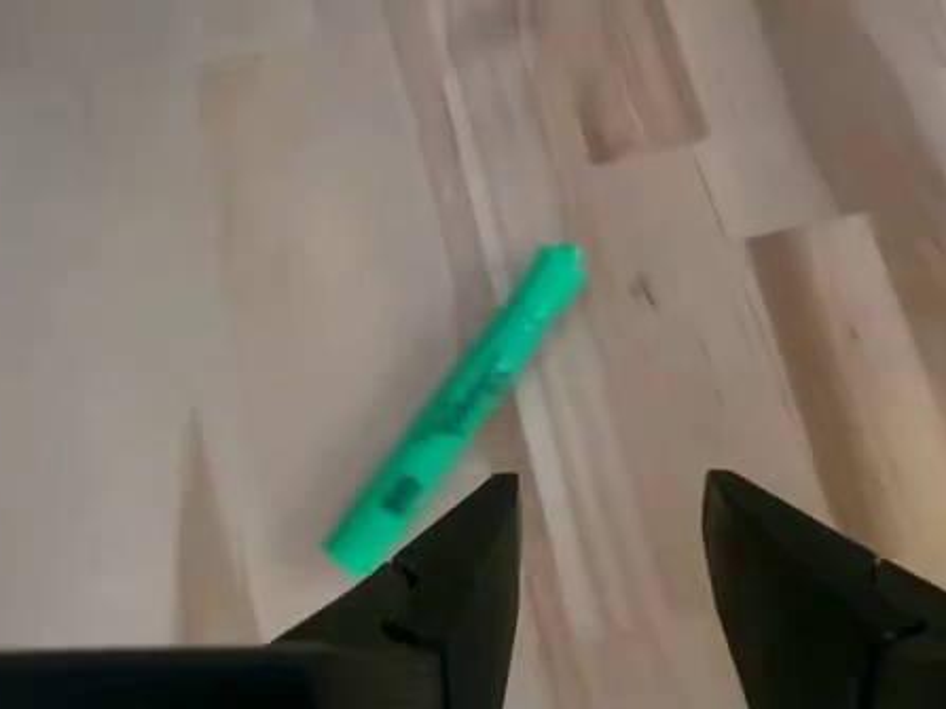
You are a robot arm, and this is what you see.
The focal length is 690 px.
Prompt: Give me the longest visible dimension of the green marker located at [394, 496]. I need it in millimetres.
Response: It measures roughly 117 mm.

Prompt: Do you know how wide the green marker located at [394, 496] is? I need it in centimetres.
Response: Looks like 1.7 cm.

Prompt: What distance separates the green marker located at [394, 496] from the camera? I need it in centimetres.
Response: Around 20.1 cm.

